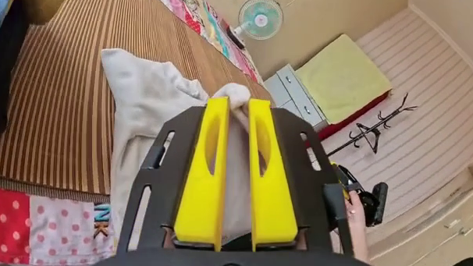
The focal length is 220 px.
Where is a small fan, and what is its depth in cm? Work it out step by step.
Position in the image: (261, 19)
Endpoints: (239, 12), (274, 35)
Size in pixels = √((274 − 239)² + (35 − 12)²) = 42 px
Actual size ≈ 38.5 cm
Depth = focal length × actual size ÷ size in pixels = 220 × 38.5 ÷ 42 = 201.7 cm
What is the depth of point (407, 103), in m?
2.528
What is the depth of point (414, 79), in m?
2.553
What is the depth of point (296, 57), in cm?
303.5
